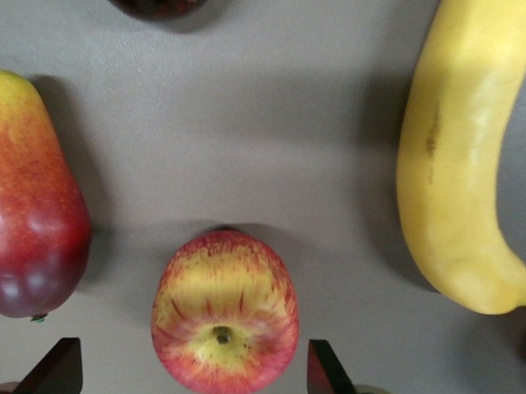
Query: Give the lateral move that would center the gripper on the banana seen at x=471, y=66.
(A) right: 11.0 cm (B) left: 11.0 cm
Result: (A) right: 11.0 cm
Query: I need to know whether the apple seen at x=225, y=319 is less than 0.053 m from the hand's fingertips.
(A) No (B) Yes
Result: (B) Yes
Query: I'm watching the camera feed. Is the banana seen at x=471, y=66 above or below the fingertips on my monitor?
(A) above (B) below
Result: (A) above
